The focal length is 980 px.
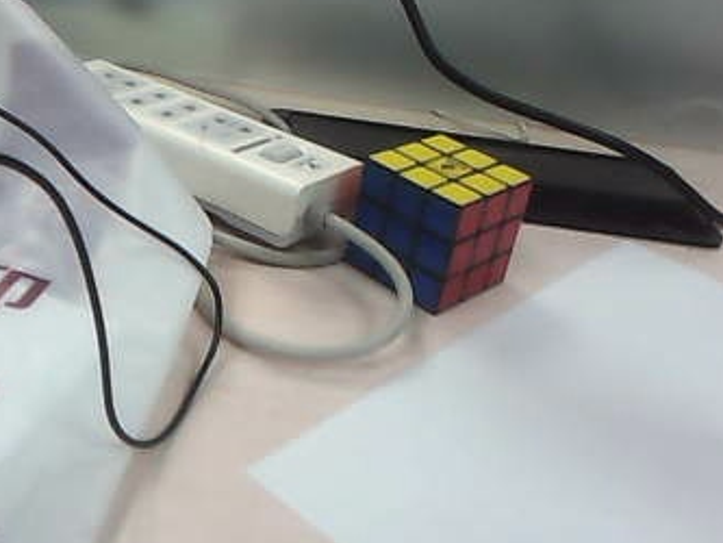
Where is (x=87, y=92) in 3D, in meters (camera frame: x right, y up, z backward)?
(-0.129, 0.085, -0.455)

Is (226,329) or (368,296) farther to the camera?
(368,296)

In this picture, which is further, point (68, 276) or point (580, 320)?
point (580, 320)

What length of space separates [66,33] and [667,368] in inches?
17.42

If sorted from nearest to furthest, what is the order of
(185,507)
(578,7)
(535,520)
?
(185,507)
(535,520)
(578,7)

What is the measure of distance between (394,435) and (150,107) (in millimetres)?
238

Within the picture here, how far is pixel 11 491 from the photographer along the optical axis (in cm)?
29.4

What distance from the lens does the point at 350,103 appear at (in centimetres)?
68.8

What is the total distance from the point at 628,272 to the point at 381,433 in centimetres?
20.8

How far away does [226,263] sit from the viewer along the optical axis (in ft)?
1.55

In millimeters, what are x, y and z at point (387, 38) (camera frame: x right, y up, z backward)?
(17, 157, -669)

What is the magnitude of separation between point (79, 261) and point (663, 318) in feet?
0.93

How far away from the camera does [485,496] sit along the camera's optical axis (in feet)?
1.20

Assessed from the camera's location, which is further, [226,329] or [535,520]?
[226,329]

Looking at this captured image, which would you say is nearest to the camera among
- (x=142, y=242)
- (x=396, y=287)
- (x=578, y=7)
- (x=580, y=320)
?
(x=142, y=242)

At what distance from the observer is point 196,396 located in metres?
0.38

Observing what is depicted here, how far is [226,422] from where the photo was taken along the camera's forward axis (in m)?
0.37

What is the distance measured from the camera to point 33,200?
0.42m

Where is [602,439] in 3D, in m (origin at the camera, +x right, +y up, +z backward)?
(0.095, -0.067, -0.409)

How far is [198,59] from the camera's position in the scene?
672 mm

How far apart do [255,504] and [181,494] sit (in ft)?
0.09

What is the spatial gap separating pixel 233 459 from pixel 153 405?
3.6 centimetres

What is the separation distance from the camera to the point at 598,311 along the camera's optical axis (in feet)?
1.62
